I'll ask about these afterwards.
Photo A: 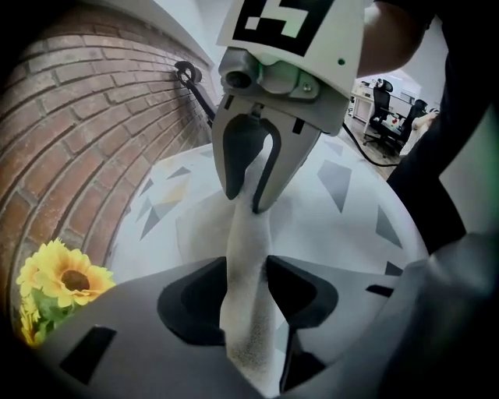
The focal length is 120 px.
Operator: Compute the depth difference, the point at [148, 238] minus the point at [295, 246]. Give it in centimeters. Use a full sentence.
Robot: In this image, the point at [148, 238] is behind the point at [295, 246] by roughly 4.1 cm.
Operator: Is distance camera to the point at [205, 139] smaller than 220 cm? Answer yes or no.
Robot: yes
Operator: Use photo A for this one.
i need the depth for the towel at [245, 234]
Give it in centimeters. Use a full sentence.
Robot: The towel at [245, 234] has a depth from the camera of 11.6 cm.
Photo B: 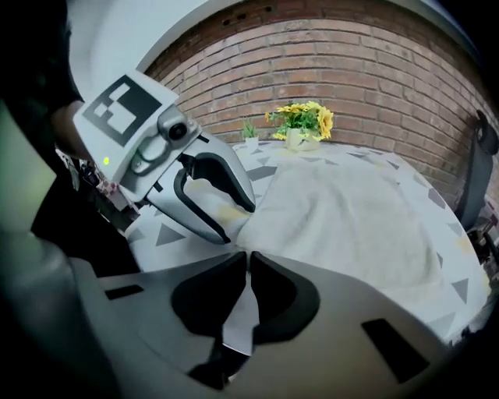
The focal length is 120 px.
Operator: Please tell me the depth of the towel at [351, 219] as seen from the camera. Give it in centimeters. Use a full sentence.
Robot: Along the camera's viewing axis, the towel at [351, 219] is 14.1 cm out.
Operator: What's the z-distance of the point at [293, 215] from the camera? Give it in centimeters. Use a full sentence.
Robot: In camera coordinates, the point at [293, 215] has a depth of 16.7 cm.
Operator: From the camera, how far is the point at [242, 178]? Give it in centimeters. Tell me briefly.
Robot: The scene depth at the point at [242, 178] is 13.6 cm.
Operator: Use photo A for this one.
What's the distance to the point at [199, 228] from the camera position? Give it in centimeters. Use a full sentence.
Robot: The point at [199, 228] has a depth from the camera of 16.7 cm.
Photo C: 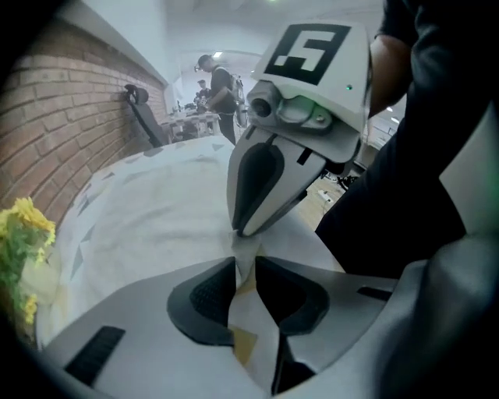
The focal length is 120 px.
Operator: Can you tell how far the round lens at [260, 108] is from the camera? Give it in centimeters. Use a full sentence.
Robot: The z-distance from the camera to the round lens at [260, 108] is 9.7 cm.
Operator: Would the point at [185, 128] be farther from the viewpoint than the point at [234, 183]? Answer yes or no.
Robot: yes
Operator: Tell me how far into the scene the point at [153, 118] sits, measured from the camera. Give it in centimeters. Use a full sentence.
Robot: The point at [153, 118] appears at a camera distance of 73.9 cm.
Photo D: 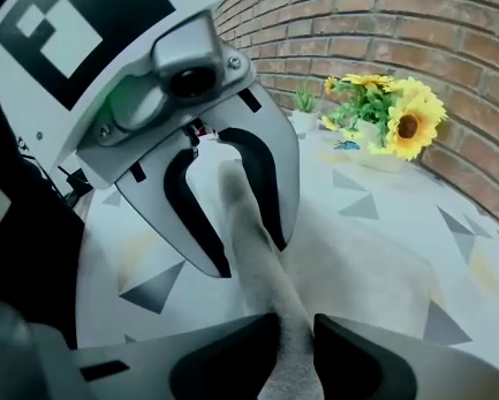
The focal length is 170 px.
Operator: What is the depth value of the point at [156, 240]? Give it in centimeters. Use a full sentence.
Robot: The z-distance from the camera to the point at [156, 240] is 20.4 cm.
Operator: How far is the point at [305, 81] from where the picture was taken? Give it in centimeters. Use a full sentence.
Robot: In camera coordinates, the point at [305, 81] has a depth of 47.5 cm.
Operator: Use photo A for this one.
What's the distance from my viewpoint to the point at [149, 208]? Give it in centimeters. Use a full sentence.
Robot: The z-distance from the camera to the point at [149, 208] is 21.7 cm.
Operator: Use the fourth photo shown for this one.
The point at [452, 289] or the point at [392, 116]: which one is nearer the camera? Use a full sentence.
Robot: Between the point at [452, 289] and the point at [392, 116], the one closer to the camera is the point at [452, 289].
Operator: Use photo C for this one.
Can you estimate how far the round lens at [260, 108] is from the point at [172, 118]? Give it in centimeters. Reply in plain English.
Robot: Straight-line distance, the point at [172, 118] to the round lens at [260, 108]: 170.3 cm.
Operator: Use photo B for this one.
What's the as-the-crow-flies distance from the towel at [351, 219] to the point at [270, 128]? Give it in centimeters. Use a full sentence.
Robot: The segment joining the towel at [351, 219] and the point at [270, 128] has a length of 48.6 cm.
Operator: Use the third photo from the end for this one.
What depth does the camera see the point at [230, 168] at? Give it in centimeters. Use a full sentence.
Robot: The z-distance from the camera to the point at [230, 168] is 13.0 cm.
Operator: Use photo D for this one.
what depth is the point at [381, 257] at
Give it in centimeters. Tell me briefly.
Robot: The scene depth at the point at [381, 257] is 13.6 cm.
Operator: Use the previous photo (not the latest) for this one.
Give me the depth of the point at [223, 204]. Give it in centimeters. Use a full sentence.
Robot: The camera sees the point at [223, 204] at a depth of 17.6 cm.
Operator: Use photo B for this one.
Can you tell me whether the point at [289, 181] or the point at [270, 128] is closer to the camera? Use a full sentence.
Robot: The nearer to the camera, of the point at [289, 181] and the point at [270, 128], is the point at [289, 181].
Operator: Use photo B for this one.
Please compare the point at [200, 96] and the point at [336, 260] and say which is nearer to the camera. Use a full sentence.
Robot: Measured from the camera, the closer of the point at [200, 96] and the point at [336, 260] is the point at [336, 260].
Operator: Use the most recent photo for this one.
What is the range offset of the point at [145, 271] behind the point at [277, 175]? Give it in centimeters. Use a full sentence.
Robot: The difference in camera distance, the point at [145, 271] minus the point at [277, 175], is 6.3 cm.
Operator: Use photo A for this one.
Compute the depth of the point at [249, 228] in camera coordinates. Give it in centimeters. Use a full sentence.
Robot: The distance from the camera to the point at [249, 228] is 11.8 cm.
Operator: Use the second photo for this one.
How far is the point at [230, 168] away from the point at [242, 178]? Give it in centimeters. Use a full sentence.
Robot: Taking depth into account, the point at [230, 168] and the point at [242, 178] are 1.8 cm apart.
